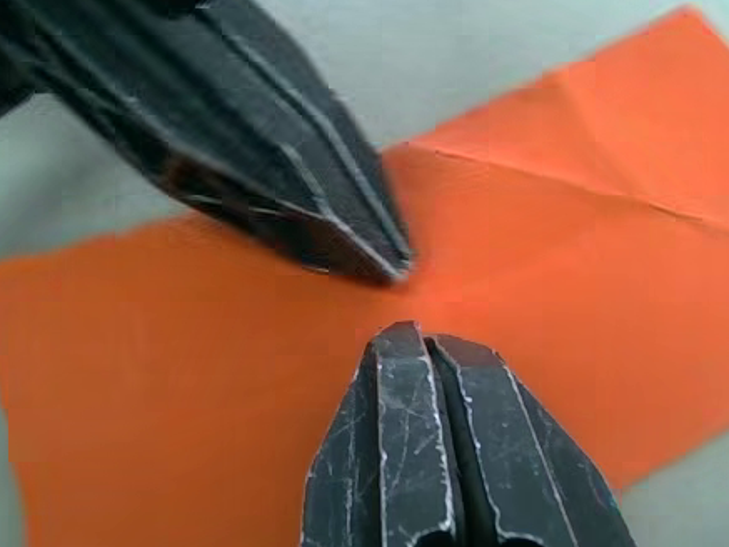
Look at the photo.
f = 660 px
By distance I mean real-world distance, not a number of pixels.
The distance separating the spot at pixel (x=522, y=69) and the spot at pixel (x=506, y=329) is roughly 6.4 cm.
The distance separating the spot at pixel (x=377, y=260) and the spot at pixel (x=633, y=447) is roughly 4.9 cm.
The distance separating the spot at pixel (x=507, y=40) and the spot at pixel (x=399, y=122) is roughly 3.4 cm.
